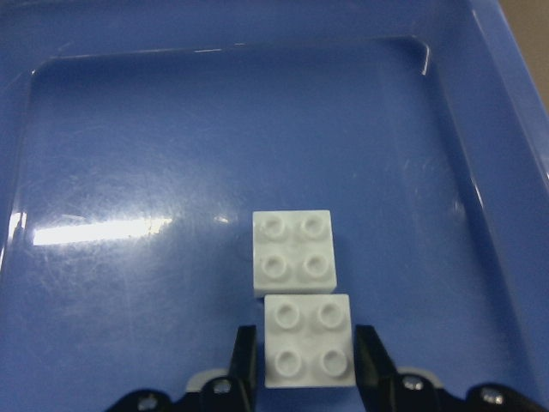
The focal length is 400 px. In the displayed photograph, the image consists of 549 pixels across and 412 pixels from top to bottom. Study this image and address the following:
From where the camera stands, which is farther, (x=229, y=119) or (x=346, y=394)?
(x=229, y=119)

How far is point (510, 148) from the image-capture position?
0.574ft

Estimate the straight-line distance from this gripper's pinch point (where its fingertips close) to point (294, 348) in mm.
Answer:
20

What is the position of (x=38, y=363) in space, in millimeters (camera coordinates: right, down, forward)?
(-95, 63, 159)

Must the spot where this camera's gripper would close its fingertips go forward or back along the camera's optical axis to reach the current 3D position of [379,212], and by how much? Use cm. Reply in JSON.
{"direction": "forward", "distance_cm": 2.6}

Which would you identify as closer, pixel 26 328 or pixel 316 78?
pixel 26 328

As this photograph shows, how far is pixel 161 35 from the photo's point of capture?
214 mm

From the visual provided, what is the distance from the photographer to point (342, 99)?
21.0cm

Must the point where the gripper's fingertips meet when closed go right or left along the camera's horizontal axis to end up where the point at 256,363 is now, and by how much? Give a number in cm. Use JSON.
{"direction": "left", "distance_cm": 1.9}

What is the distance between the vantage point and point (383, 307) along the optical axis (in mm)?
170

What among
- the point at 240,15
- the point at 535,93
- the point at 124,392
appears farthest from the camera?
the point at 240,15

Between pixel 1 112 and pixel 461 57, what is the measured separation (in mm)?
231

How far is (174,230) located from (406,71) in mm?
149

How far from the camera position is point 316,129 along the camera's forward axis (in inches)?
8.00

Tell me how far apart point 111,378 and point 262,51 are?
176mm

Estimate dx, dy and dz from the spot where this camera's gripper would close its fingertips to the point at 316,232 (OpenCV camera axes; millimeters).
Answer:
(4, -47, 0)

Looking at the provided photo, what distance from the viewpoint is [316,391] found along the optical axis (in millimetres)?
157

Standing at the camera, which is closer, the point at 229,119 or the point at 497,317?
the point at 497,317

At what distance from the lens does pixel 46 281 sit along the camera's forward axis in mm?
171

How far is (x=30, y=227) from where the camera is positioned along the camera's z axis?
0.592 ft

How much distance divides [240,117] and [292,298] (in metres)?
0.10

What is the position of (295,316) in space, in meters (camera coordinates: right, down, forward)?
(0.007, 0.040, 0.146)

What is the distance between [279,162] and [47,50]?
0.454 feet

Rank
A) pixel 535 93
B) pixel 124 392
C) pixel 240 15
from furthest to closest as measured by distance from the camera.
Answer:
pixel 240 15
pixel 535 93
pixel 124 392

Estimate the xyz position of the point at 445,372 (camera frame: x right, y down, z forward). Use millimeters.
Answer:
(68, 67, 160)

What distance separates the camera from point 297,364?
0.14m

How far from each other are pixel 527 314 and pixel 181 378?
143 millimetres
